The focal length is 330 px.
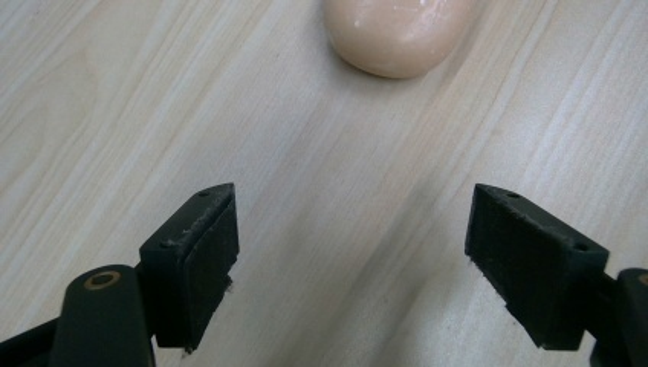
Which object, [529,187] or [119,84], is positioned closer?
[529,187]

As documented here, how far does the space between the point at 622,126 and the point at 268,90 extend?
0.464ft

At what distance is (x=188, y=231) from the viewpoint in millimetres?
69

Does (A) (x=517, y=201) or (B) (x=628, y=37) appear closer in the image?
(A) (x=517, y=201)

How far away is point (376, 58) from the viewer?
0.398ft

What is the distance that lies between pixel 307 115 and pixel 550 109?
0.319 ft

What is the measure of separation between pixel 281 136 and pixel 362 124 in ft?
0.11

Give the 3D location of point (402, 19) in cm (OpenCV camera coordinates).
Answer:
(2.7, -5.7, 11.5)

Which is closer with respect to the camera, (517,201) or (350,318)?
(517,201)

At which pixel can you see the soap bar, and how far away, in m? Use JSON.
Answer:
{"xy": [398, 35], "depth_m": 0.116}

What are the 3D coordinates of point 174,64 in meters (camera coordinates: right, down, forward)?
(-0.066, -0.053, 0.147)

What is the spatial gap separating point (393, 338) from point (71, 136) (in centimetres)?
16.0

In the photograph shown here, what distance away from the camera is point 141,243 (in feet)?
0.45

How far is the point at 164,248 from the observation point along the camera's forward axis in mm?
64

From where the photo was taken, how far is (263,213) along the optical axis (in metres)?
0.13

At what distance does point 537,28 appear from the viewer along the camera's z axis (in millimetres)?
136

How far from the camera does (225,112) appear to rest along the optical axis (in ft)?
0.47

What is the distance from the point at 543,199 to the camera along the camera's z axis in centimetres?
12.6
